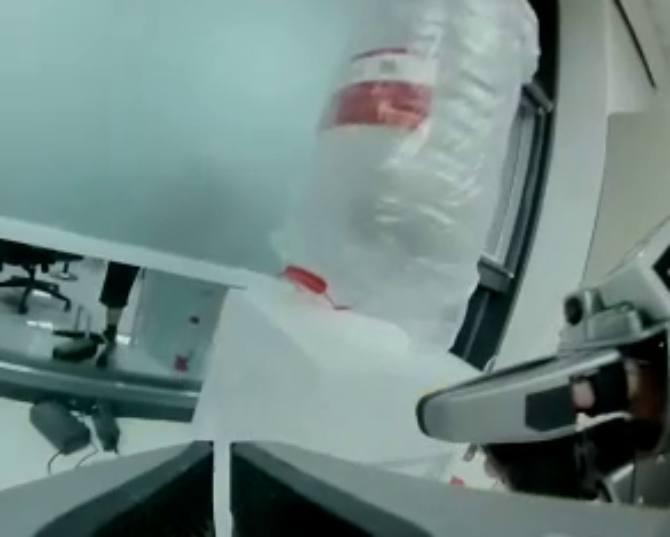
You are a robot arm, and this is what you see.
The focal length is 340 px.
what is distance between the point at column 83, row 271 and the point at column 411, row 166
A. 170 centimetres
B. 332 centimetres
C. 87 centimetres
B
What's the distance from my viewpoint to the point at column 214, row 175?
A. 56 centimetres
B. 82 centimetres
B
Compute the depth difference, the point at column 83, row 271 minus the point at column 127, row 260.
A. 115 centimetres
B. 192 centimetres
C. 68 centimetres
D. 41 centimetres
B
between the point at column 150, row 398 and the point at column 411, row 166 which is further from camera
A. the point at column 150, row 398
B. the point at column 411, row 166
A
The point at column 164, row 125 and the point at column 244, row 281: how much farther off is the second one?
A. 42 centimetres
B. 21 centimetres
B
